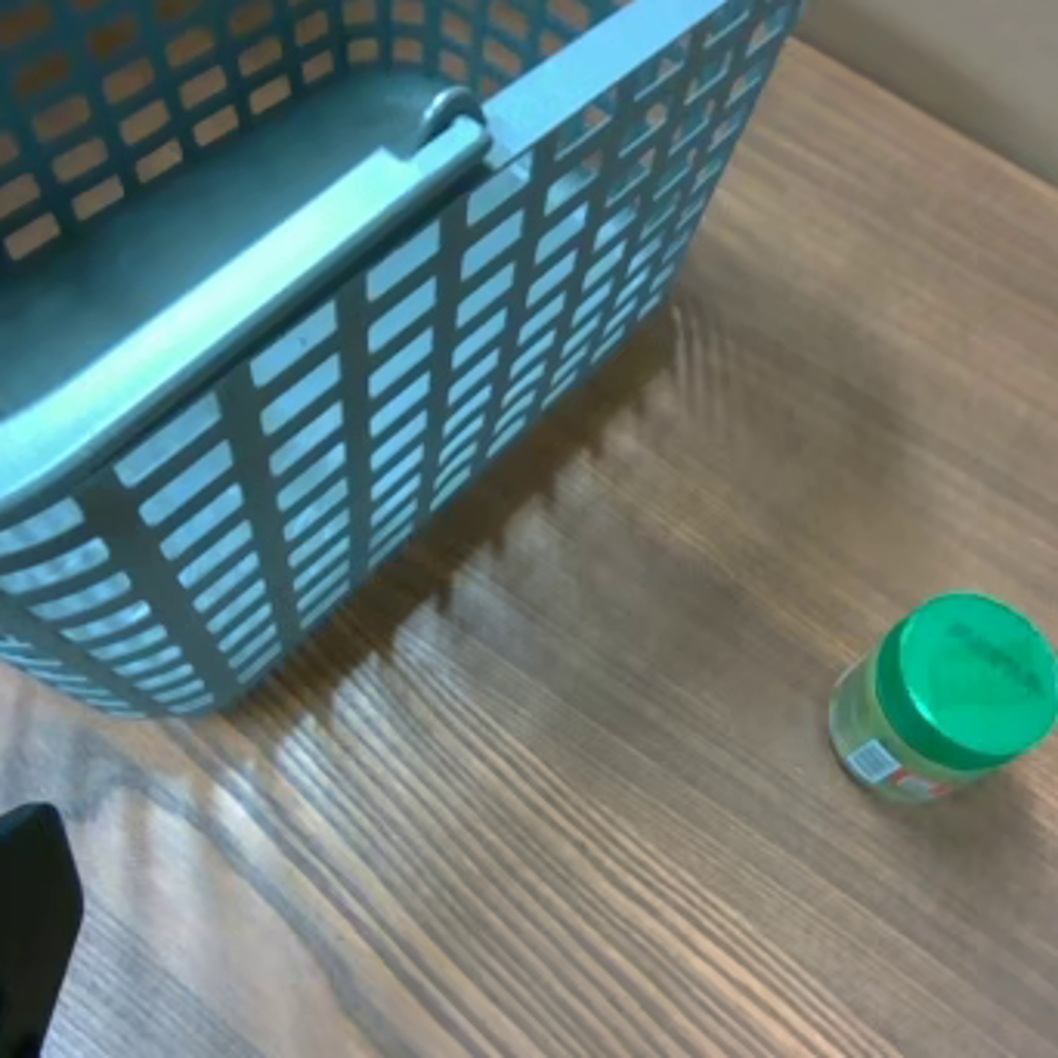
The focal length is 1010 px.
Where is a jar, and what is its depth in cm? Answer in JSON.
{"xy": [948, 700], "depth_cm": 37.4}
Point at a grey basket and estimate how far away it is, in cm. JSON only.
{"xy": [125, 249], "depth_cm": 50.7}
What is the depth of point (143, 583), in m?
0.257
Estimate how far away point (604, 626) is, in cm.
46.2
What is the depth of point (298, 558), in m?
0.334
